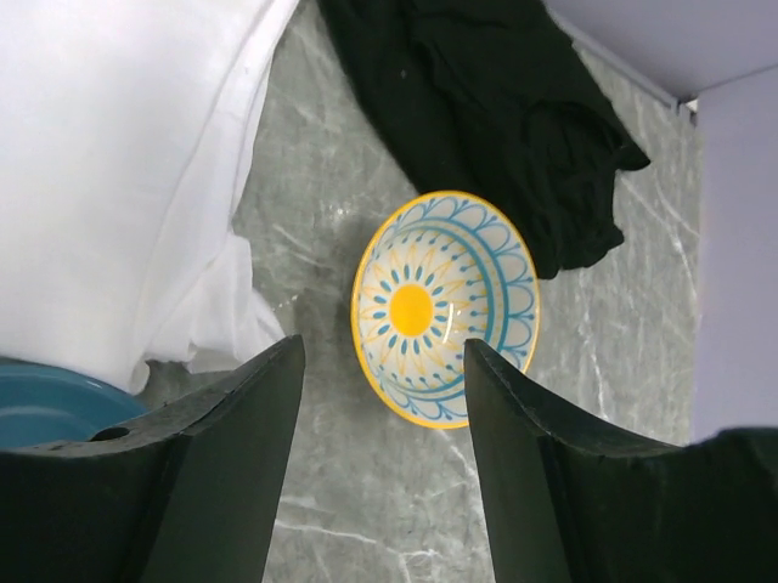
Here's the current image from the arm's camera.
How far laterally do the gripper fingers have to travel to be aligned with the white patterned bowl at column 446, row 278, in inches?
1.4 inches right

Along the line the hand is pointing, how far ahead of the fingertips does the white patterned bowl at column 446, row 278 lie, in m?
0.114 meters

